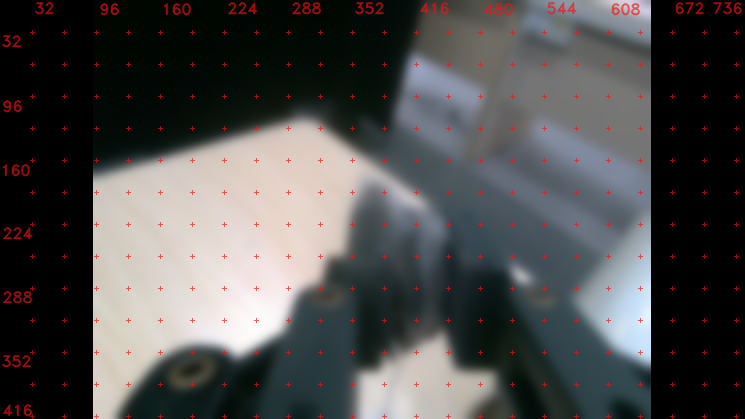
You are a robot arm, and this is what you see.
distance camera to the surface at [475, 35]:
1.48m
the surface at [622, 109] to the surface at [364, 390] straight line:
1.34m
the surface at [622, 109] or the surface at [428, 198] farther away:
The surface at [428, 198]
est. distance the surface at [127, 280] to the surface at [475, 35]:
1.51m
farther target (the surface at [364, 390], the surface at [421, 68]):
The surface at [421, 68]
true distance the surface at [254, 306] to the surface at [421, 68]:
2.32m
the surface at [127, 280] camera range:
0.33m
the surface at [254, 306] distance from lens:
0.33m
